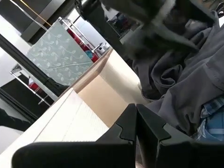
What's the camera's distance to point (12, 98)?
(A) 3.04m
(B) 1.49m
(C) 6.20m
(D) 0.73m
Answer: A
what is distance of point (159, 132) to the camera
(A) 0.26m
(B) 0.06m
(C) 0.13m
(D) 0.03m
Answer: B
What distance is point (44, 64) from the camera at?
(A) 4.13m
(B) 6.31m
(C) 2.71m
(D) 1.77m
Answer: C
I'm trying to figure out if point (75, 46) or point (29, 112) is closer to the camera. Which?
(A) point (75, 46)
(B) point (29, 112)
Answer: A
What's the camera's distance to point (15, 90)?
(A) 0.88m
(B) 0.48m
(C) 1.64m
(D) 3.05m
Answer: D
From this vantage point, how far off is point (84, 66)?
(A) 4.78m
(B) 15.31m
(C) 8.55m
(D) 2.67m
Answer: D
